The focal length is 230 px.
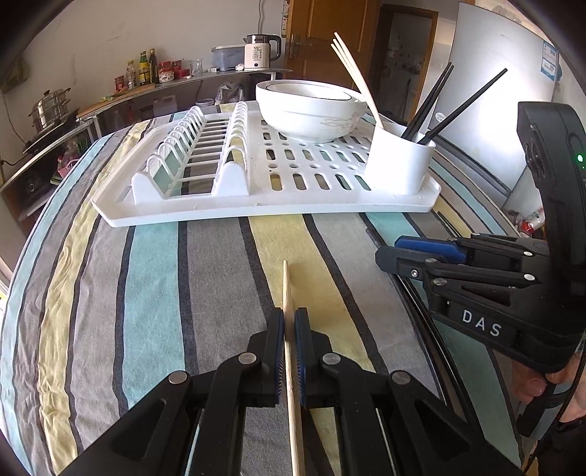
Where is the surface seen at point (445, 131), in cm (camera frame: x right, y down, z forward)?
(68.1, -55.2, 70.2)

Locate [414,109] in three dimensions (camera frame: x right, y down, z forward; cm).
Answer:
(160.1, -189.7, 212.2)

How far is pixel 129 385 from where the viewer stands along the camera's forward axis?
0.298 feet

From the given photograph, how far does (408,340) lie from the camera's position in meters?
0.126

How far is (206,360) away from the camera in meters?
0.110

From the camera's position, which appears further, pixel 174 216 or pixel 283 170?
pixel 283 170

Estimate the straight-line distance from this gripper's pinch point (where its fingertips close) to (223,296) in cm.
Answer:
4.4

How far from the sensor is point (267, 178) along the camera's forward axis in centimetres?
21.1

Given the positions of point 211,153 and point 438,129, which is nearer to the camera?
point 438,129

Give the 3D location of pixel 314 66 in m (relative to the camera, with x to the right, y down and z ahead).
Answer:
(0.163, -1.291, 1.119)

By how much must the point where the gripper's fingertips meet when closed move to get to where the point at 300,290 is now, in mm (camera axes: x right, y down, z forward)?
(7, -13, 14)

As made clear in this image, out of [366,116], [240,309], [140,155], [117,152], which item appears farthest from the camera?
[366,116]

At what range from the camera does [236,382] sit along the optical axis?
0.066 m

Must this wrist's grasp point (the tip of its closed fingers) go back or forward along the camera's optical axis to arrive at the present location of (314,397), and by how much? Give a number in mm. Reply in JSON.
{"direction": "back", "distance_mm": 64}

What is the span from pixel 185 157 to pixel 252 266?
0.584ft

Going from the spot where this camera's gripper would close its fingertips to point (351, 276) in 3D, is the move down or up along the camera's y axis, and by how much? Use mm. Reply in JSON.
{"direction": "up", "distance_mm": 20}

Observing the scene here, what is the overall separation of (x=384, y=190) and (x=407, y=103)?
3975 millimetres

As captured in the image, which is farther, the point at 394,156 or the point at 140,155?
the point at 140,155

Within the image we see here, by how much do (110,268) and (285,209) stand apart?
0.153m

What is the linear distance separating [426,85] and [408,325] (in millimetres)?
3069

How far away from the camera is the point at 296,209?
0.177 meters

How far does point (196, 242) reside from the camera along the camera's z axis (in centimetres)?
16.2

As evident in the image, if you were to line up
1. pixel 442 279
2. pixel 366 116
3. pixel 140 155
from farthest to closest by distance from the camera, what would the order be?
pixel 366 116
pixel 140 155
pixel 442 279

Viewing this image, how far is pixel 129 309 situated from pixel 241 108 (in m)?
0.330

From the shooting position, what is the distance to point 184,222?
0.174 m

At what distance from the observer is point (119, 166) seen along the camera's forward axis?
0.207 m

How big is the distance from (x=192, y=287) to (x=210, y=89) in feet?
5.312
